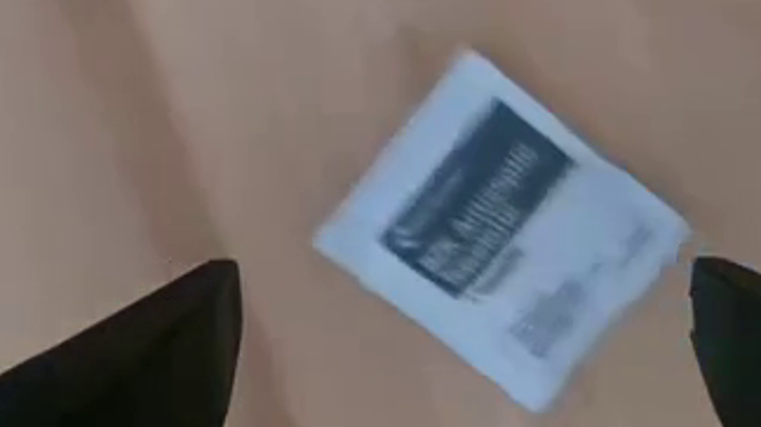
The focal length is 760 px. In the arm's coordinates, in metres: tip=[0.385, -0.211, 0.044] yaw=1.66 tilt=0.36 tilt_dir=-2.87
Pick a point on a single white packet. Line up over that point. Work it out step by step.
Single white packet: at (503, 233)
Where the gripper would land: (469, 264)
Error right in the image ~ 0.008 m
Error up in the image ~ 0.006 m
Image right, in the arm's axes = (cos(yaw), sin(yaw)) = (cos(1.66), sin(1.66)) = (-0.089, 0.996)
Image up, in the arm's axes = (-sin(yaw), cos(yaw)) = (-0.996, -0.089)
Move = error right * image right + error up * image up = 0.008 * (-0.089, 0.996) + 0.006 * (-0.996, -0.089) = (-0.007, 0.007) m
New position = tip + move = (0.385, -0.211) + (-0.007, 0.007) = (0.378, -0.204) m
Length of the move = sqrt((-0.007)**2 + 0.007**2) = 0.010 m
Already lined up (within 0.02 m)? 0.010 < 0.02, so yes
